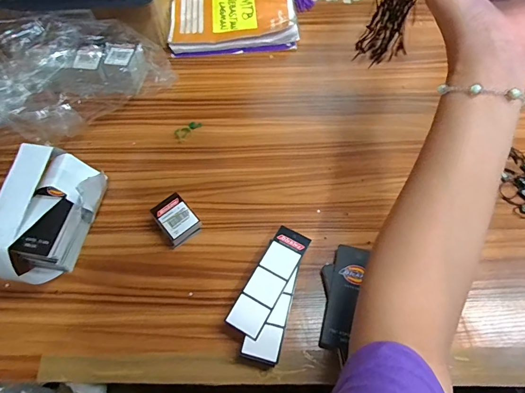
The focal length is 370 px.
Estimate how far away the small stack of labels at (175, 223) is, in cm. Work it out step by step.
Edges: (162, 200), (189, 238)
True span ≈ 5.3 cm
Span in pixels = sqrt((189 - 162)^2 + (238 - 200)^2) = 47 px
Distance = focal length * true span / span in pixels = 370 * 5.3 / 47 = 41.7 cm
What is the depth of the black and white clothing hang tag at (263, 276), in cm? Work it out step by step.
Edges: (297, 232), (240, 331)
True span ≈ 11.9 cm
Span in pixels = sqrt((297 - 240)^2 + (331 - 232)^2) = 114 px
Distance = focal length * true span / span in pixels = 370 * 11.9 / 114 = 38.6 cm
